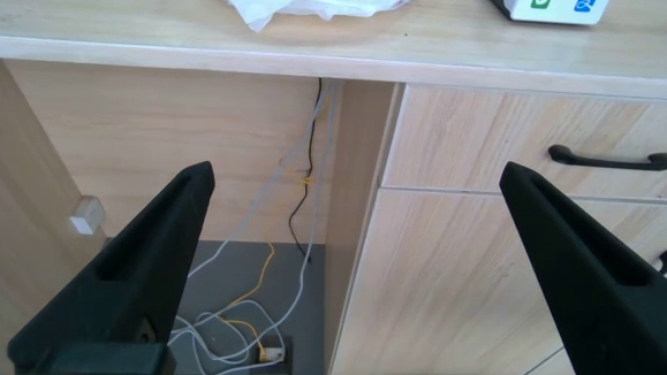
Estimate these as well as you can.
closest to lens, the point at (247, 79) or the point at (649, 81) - the point at (649, 81)
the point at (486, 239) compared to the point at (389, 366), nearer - the point at (486, 239)
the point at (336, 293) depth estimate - 76 cm
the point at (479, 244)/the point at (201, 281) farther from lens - the point at (201, 281)
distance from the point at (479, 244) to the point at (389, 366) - 44 cm
